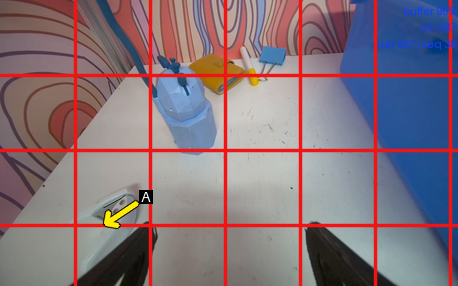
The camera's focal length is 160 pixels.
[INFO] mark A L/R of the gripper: Left
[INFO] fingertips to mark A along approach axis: 1.6 in
